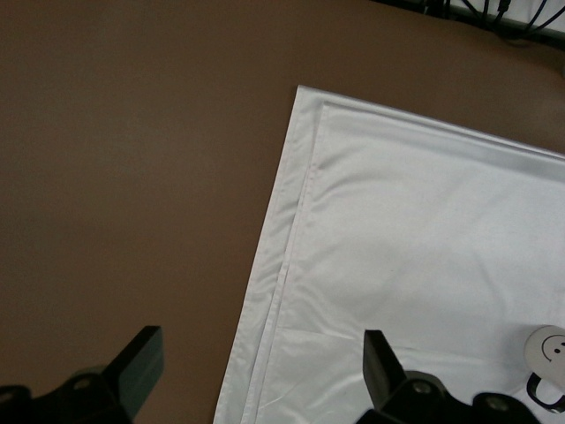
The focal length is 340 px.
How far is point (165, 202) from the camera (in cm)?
52.3
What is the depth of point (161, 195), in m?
0.522
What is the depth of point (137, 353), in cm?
12.6
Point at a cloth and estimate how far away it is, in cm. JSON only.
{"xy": [412, 227], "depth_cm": 54.0}
